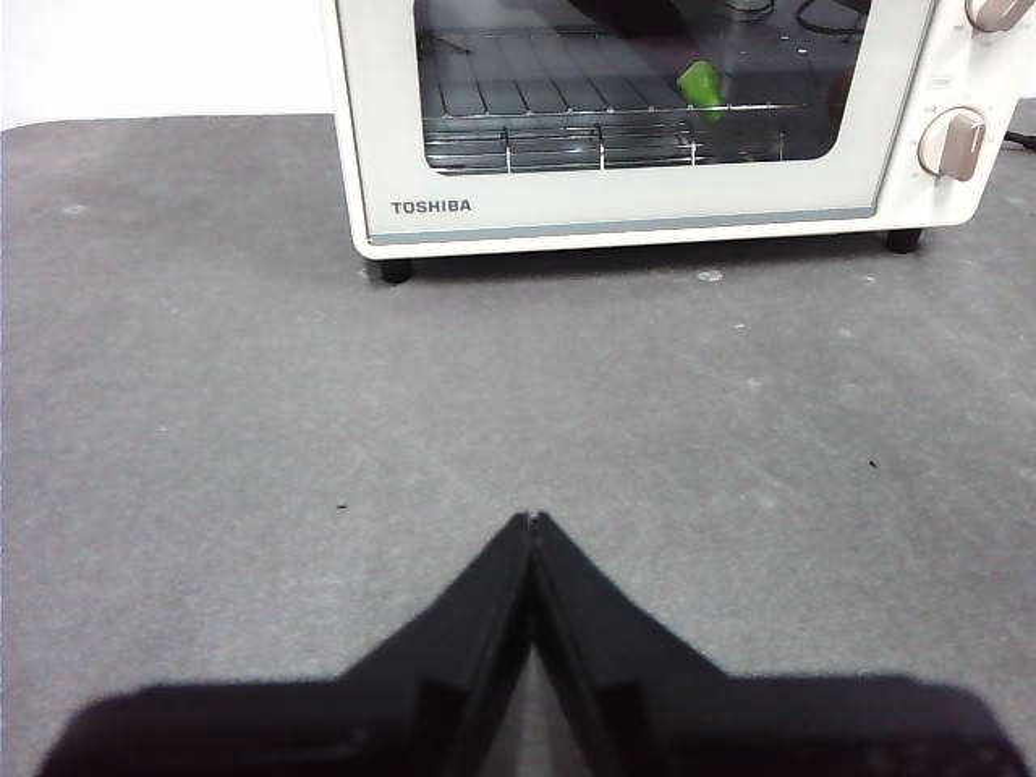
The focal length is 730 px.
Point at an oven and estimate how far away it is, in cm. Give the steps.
Location: (648, 193)
Edge pixels: (339, 142), (1001, 142)
Size in the image = 1001 - 339 = 662 px
Physical size ≈ 35.5 cm
Distance from the camera = focal length * physical size / size in the image = 730 * 35.5 / 662 = 39.1 cm
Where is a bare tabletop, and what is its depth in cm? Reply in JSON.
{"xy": [243, 421], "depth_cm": 32.8}
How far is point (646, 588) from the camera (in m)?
0.258
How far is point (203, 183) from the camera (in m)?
0.552
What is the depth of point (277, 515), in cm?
28.4
